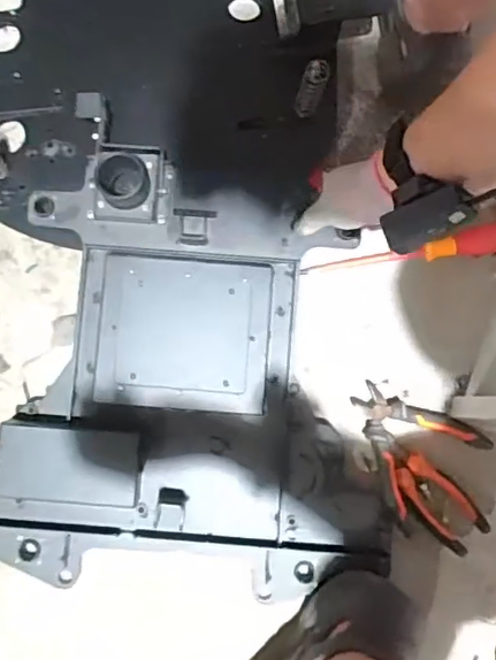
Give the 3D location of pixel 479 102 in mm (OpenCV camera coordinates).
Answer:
(150, -147, 415)

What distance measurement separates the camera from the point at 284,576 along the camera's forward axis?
709mm

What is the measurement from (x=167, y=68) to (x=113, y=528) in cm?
53.0

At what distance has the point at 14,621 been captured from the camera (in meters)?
0.694

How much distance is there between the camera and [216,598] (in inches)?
27.96

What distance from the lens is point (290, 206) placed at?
71.4 cm

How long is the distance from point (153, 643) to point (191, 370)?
28.0 centimetres

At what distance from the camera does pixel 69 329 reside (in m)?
0.735

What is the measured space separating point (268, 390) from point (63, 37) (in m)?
0.488

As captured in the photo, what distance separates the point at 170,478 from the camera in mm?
696

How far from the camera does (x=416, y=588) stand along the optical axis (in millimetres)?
699

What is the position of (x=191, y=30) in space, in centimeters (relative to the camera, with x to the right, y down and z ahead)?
(-6.7, -35.7, 74.3)

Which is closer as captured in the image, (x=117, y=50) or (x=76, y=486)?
(x=76, y=486)

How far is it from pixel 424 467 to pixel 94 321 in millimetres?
386

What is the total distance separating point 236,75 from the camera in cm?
75.3

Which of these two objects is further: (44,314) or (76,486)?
(44,314)

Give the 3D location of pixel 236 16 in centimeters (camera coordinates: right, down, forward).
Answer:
(-1.4, -39.4, 78.4)

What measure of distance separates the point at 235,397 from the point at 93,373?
0.155m

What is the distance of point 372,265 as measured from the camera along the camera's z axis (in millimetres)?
750

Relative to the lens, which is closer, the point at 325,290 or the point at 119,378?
the point at 119,378

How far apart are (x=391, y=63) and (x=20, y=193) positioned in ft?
1.518
